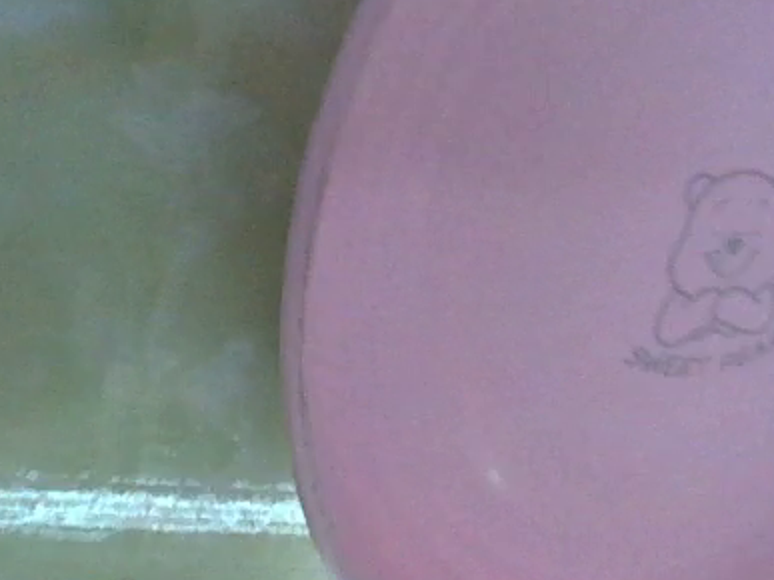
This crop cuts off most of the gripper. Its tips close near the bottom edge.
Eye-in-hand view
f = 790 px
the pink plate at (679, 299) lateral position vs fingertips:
right by 4.9 centimetres
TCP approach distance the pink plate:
8.0 centimetres
